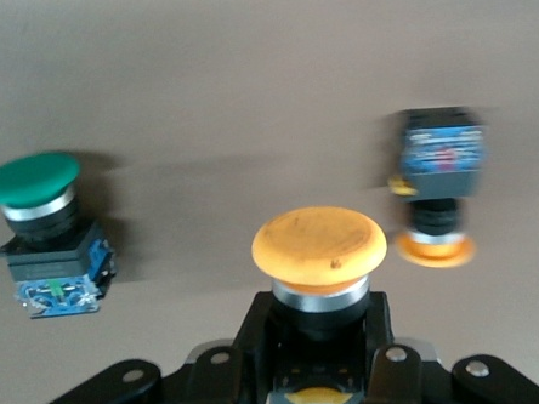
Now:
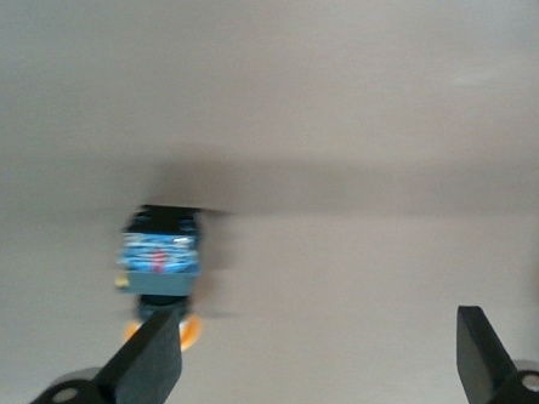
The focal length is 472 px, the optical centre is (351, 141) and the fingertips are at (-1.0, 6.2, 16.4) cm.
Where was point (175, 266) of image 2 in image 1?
[463, 162]
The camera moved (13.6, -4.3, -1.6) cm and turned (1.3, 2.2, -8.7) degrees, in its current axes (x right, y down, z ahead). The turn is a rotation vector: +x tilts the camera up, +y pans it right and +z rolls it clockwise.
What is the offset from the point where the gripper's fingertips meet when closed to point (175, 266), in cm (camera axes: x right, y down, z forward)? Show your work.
Match in image 1: (463, 162)
Lens distortion: small
Without the rotation = (463, 162) rotated by (-1.3, -2.2, 8.7) degrees = (439, 188)
Parallax in x = 439 - 175 = 264 px
Pixels from centre = 439 - 351 = 88 px
Depth = (focal length · move right - pixels from centre · move ahead) / parallax = (472 · 13.6 - 88 · (-1.6)) / 264 = (6419.2 - (-140.8)) / 264 = 6560 / 264 = 24.8 cm
Right of the camera = (x - centre x) · depth / focal length = (175 - 351) · 24.8 / 472 = -9.2 cm
Down from the camera = (y - centre y) · depth / focal length = (266 - 141) · 24.8 / 472 = 6.6 cm
Offset = (right, down, depth) - fingertips = (-9.2, 6.6, 24.8) - (-1.0, 6.2, 16.4) = (-8.2, 0.4, 8.4) cm
Between the fingers? no
